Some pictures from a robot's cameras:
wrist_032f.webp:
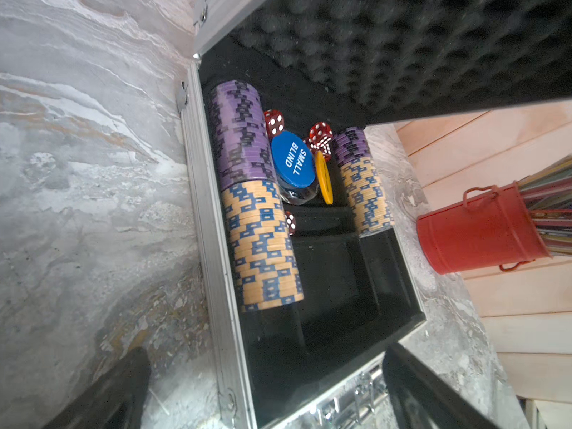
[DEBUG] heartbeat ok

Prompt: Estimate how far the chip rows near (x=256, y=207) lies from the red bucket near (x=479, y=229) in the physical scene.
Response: 0.322 metres

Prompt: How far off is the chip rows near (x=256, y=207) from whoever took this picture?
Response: 0.130 metres

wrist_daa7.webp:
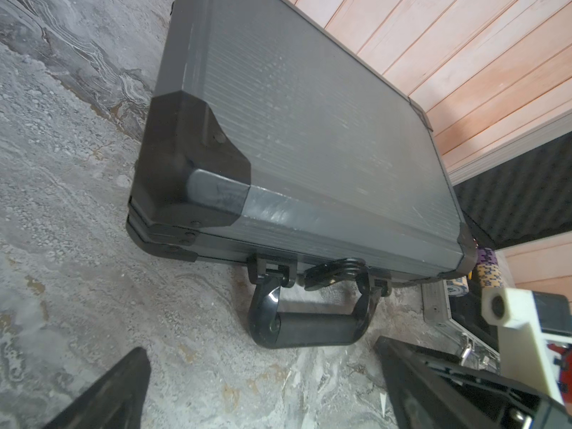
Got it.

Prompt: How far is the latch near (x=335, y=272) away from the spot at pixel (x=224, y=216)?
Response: 0.108 metres

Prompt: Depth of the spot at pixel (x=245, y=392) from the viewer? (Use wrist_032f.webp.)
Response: 0.104 metres

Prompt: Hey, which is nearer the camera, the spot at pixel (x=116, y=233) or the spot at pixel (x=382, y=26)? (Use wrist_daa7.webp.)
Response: the spot at pixel (x=116, y=233)

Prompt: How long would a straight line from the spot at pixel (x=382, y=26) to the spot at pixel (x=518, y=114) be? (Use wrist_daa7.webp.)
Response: 0.354 metres

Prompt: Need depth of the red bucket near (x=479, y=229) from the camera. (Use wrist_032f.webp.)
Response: 0.321 metres

